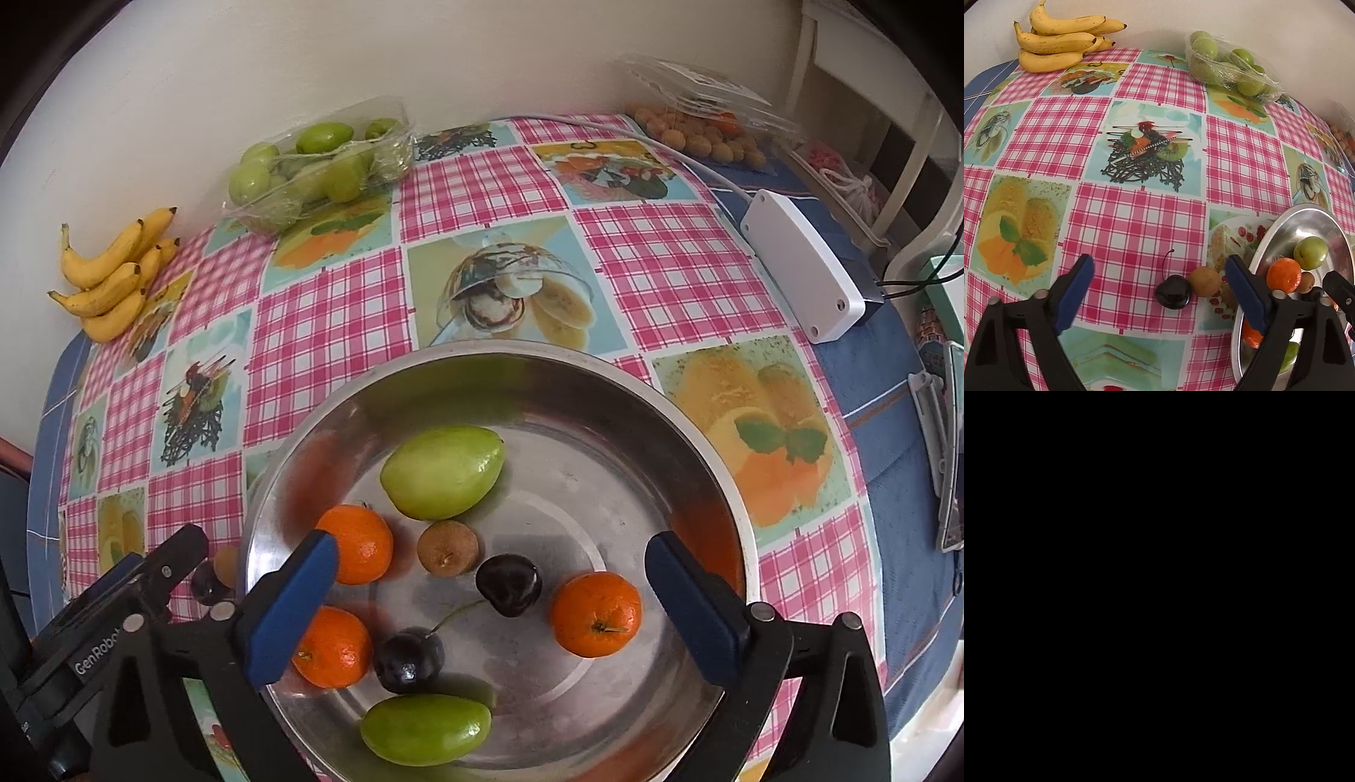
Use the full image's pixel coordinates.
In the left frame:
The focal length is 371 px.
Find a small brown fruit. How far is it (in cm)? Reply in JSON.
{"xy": [450, 546], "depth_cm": 14.7}
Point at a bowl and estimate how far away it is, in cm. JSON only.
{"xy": [604, 373], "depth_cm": 15.4}
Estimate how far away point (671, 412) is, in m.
0.143
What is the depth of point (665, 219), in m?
0.224
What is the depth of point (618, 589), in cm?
12.7
